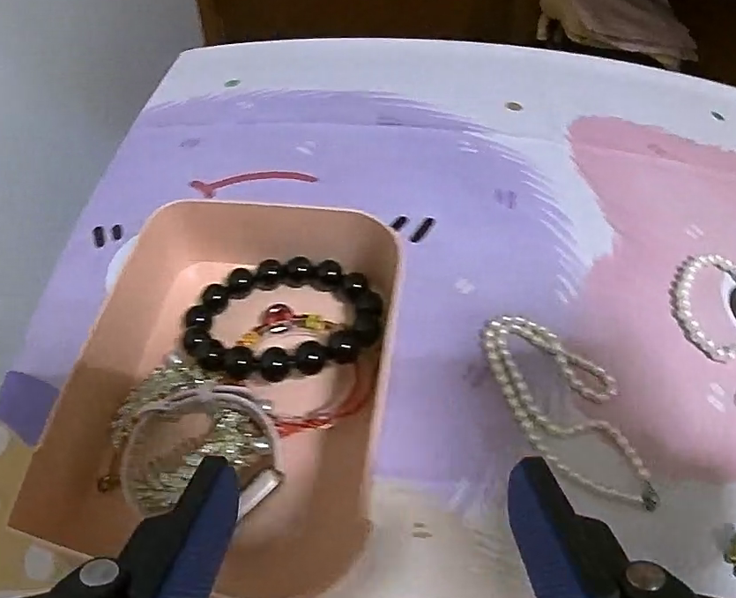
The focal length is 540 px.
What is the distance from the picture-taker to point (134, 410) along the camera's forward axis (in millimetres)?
229

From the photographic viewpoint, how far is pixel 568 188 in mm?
335

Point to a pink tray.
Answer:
(79, 377)

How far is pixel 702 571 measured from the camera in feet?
0.60

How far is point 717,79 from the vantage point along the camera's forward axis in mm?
873

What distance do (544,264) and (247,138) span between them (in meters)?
0.22

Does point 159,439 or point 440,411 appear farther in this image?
point 440,411

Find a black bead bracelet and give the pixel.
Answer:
(282, 320)

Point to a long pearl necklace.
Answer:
[555,399]

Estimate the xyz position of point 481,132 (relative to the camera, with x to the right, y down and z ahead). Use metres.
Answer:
(0.081, -0.120, 0.372)

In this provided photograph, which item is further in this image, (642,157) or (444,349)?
(642,157)

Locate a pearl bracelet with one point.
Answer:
(718, 307)

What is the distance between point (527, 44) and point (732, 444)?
4.614ft

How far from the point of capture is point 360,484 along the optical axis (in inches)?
6.85

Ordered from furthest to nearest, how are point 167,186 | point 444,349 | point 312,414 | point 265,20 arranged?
point 265,20 > point 167,186 > point 444,349 > point 312,414

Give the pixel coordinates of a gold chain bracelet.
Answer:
(181, 439)

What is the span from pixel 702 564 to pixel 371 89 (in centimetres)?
38.9

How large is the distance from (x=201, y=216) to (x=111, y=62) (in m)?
0.95

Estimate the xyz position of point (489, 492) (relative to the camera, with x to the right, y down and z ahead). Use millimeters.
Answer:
(51, 81, 214)

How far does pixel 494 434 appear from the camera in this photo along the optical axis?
0.23 m

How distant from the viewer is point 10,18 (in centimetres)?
63.8

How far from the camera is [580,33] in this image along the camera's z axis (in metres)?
0.98
